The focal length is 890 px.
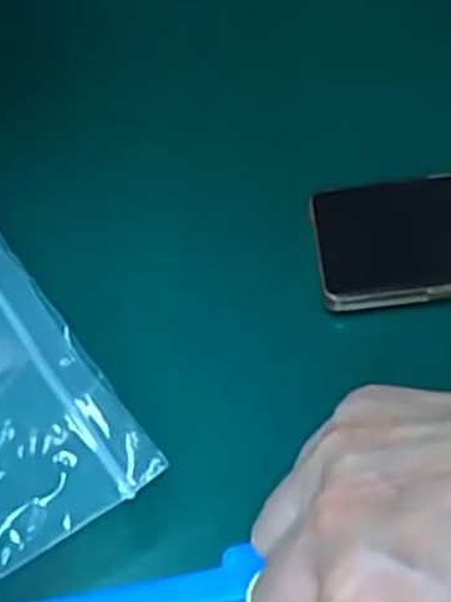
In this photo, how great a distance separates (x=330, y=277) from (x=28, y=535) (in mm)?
164

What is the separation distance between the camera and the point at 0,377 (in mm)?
371

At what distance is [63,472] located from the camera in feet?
1.035

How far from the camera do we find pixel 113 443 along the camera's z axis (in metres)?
0.324

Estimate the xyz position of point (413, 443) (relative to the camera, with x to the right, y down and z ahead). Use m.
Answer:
(0.047, 0.035, 0.220)

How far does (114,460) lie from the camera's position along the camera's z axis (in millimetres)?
318

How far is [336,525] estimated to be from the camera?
21.0 cm

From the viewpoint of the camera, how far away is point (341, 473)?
218mm

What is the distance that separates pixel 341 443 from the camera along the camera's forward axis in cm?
22.5

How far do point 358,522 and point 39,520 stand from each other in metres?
0.138

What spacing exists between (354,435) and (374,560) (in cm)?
3.5

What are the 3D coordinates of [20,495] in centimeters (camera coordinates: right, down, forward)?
(-7.2, 6.9, 31.6)

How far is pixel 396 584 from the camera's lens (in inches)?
7.78

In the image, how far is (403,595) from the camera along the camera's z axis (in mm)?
197

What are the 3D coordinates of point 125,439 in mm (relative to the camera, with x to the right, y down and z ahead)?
(-36, 51, 326)
